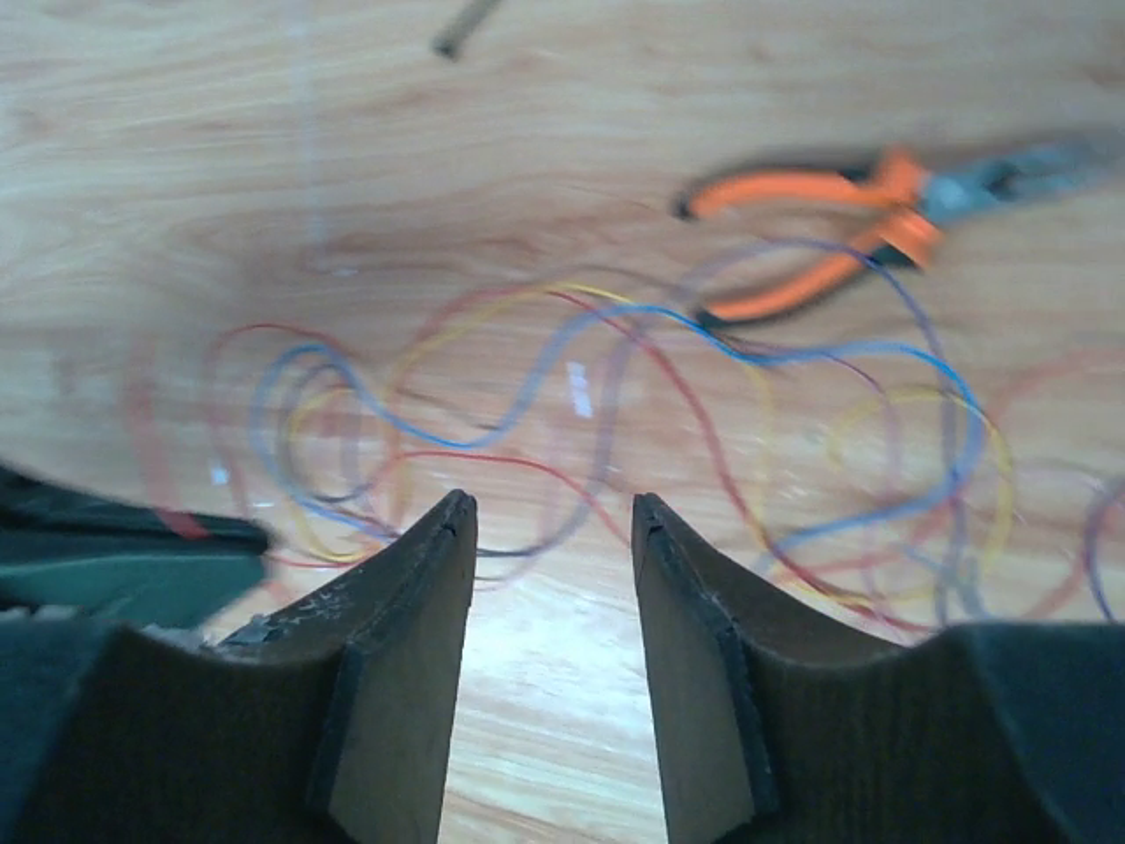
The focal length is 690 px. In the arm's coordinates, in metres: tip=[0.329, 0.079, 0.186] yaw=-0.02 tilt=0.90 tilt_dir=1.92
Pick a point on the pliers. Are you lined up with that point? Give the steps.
Pliers: at (920, 201)
Where the gripper would land if it went straight down: (701, 443)
Gap right in the image ≈ 0.085 m
Gap up in the image ≈ 0.095 m
Image right, in the arm's axes = (cos(yaw), sin(yaw)) = (cos(-0.02), sin(-0.02)) = (1.000, -0.020)
Image up, in the arm's axes = (-sin(yaw), cos(yaw)) = (0.020, 1.000)
Move = gap right × image right + gap up × image up = 0.085 × (1.000, -0.020) + 0.095 × (0.020, 1.000) = (0.087, 0.093) m
Target = tip + move = (0.329, 0.079) + (0.087, 0.093) = (0.416, 0.172) m
Distance to move = √(0.087² + 0.093²) = 0.127 m
Lined up (within 0.02 m)? 0.127 ≥ 0.02, so no
